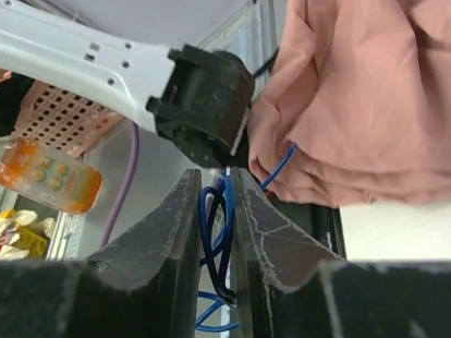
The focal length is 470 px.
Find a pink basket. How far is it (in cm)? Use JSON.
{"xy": [65, 120], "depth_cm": 83.6}
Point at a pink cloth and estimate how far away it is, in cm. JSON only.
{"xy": [437, 82], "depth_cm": 35.8}
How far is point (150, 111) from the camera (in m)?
0.37
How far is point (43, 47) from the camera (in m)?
0.38
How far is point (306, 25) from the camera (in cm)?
44.9
